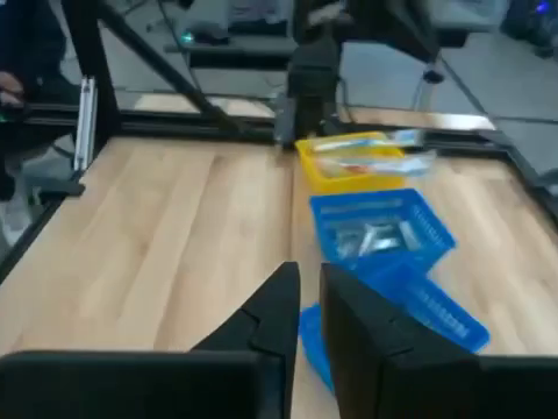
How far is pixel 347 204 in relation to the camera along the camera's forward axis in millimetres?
492

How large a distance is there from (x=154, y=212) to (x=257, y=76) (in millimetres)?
530

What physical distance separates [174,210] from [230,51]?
512mm

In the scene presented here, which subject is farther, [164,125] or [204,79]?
[204,79]

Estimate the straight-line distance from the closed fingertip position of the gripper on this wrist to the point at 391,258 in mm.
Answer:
330

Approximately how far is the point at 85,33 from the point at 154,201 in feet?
0.924

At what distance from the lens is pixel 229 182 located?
59.4cm

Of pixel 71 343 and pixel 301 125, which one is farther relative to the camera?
pixel 301 125

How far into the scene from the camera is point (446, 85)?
3124 mm

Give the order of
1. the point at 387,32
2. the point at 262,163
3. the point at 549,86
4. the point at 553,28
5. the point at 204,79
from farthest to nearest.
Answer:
the point at 553,28, the point at 549,86, the point at 204,79, the point at 262,163, the point at 387,32

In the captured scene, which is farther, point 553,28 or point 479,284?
point 553,28

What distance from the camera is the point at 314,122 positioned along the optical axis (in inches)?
26.04

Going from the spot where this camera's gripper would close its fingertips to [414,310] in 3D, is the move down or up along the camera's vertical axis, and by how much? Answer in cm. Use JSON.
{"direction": "down", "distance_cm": 9.1}

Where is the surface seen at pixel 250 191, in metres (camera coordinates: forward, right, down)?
(0.579, -0.044, -0.028)

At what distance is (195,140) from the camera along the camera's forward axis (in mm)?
682

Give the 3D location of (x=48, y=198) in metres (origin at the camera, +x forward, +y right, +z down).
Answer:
(0.546, -0.336, -0.016)

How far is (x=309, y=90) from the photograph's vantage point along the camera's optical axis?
629 millimetres

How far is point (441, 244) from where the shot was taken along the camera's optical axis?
0.452 meters

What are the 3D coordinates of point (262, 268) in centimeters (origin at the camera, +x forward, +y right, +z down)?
(46.4, -2.1, 7.2)

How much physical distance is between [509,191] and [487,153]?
3.93 inches

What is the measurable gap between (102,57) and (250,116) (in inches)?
10.51

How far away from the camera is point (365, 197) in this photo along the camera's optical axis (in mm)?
492

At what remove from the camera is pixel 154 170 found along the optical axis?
23.94 inches

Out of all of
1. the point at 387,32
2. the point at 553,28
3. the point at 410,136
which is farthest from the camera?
the point at 553,28

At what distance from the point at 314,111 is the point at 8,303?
512 millimetres

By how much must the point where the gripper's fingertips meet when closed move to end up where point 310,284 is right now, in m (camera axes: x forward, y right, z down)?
(0.340, 0.027, 0.071)

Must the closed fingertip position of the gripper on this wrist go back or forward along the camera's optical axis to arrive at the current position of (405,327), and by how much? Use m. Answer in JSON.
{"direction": "back", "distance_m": 0.043}
